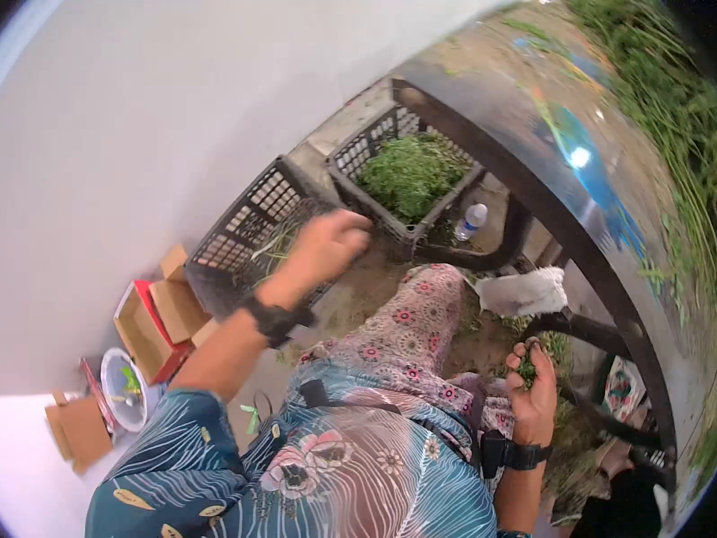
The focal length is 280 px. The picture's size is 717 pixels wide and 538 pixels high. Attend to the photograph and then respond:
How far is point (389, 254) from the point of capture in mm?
974

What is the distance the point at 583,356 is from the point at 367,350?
3.353 ft

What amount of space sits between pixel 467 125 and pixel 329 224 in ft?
0.636

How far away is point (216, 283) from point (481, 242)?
96.2cm

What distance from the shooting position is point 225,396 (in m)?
0.255

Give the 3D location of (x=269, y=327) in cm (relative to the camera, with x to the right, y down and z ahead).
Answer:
(-9.9, 6.5, 29.2)

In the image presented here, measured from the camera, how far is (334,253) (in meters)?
0.311

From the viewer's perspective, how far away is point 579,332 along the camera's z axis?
1.381 ft

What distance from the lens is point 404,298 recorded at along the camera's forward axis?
462 millimetres

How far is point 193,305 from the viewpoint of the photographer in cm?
92.9

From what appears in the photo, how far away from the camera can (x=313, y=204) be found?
1039 mm

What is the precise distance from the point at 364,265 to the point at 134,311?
946 mm

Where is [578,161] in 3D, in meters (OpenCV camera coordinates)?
(0.214, -0.105, 0.187)

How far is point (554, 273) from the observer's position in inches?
17.75

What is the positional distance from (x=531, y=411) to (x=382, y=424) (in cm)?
20.6

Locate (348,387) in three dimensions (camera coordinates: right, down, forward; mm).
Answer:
(-11, 157, 344)

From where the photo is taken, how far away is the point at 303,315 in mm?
325
